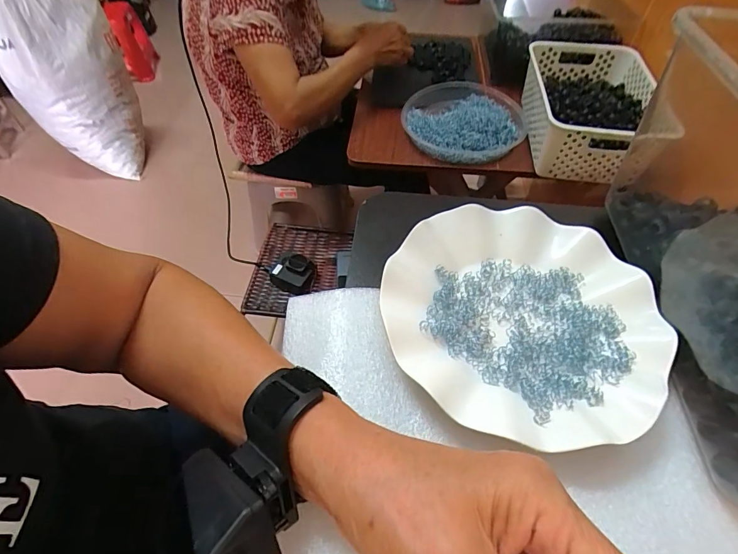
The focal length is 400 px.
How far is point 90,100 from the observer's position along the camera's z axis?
1.252 m

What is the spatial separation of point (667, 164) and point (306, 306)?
0.803 m

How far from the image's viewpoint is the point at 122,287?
26.1 cm

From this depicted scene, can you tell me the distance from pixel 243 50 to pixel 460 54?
58.9 centimetres

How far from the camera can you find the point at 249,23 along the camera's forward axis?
0.664 metres

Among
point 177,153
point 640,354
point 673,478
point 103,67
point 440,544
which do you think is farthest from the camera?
point 177,153

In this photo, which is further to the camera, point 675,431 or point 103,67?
point 103,67

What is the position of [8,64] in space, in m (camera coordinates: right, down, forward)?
(-1.039, -0.612, 1.140)

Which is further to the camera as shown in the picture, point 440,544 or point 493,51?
point 493,51

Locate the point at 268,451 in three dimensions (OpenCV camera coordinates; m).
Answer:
(-0.049, 0.086, 0.195)

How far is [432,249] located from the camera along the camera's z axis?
311mm

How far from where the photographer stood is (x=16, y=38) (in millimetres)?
1087

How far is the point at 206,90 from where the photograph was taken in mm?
865

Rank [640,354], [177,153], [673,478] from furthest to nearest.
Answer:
[177,153], [640,354], [673,478]

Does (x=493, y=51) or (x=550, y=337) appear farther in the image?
(x=493, y=51)

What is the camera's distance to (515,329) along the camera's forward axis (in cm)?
27.4

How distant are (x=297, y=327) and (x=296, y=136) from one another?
737 millimetres

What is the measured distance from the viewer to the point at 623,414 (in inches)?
8.84

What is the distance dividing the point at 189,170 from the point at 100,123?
343mm

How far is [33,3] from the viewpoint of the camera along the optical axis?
1.048 m

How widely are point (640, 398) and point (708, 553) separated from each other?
79mm

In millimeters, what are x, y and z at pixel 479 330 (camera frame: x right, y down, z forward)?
(76, 37, 274)

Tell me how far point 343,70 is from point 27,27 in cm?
96.2
